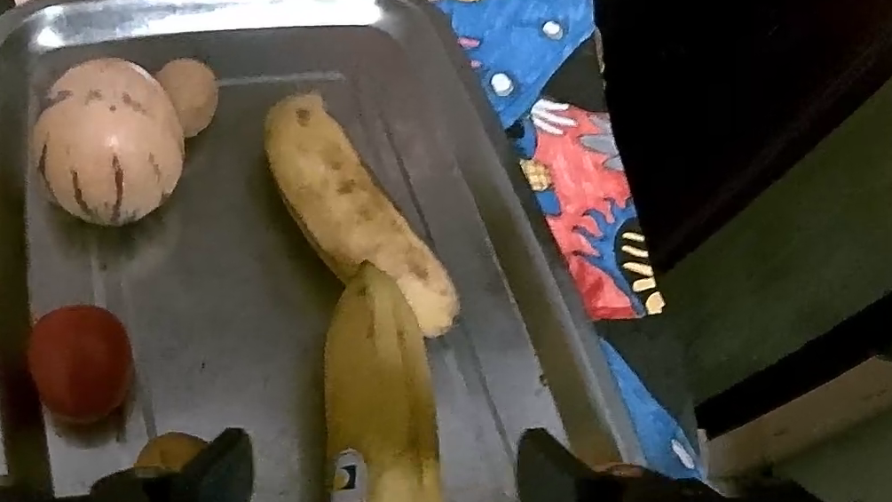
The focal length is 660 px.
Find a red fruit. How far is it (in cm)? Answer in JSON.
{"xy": [79, 362], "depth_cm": 15.9}
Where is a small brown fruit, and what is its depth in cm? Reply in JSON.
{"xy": [193, 94], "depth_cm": 21.4}
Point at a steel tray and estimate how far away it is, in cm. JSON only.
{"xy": [450, 67], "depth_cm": 26.6}
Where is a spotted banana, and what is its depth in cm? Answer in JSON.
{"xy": [357, 210], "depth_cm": 19.8}
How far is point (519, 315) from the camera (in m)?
0.232
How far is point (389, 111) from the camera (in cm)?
26.1
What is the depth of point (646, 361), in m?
0.245
